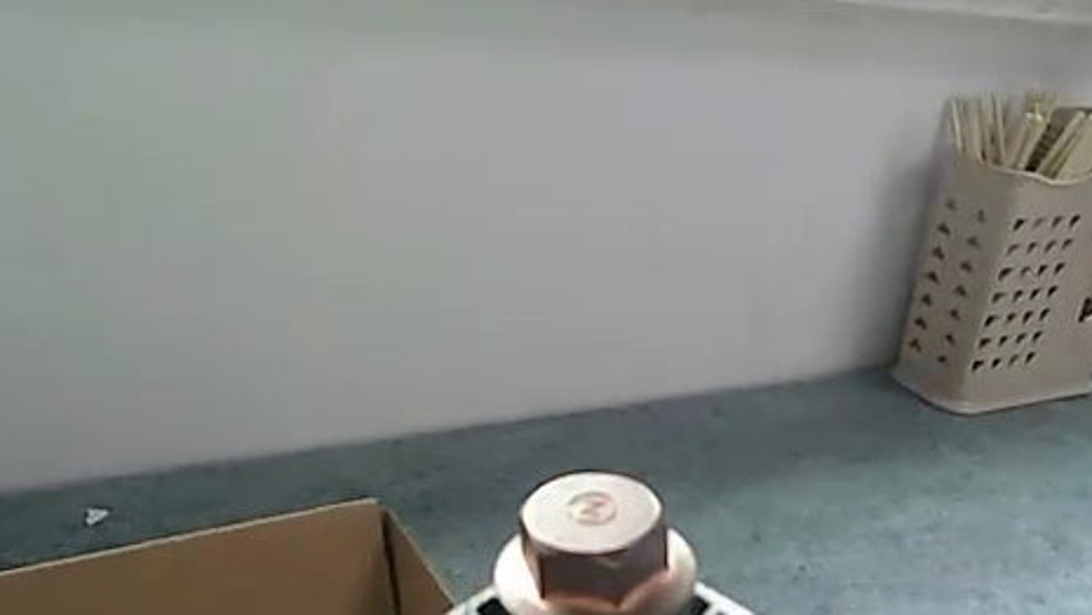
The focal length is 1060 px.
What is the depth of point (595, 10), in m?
0.509
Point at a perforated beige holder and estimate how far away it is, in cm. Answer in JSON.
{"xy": [1029, 254], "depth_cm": 64.1}
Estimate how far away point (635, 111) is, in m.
0.545
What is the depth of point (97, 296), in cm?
45.6
